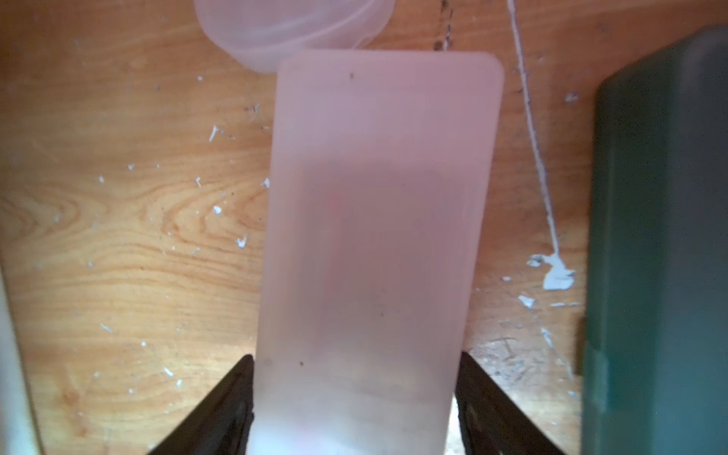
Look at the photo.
| sideways alignment to the dark green case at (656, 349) | Right by 8.1 cm |
| sensor-to-dark green case distance | 7.0 cm |
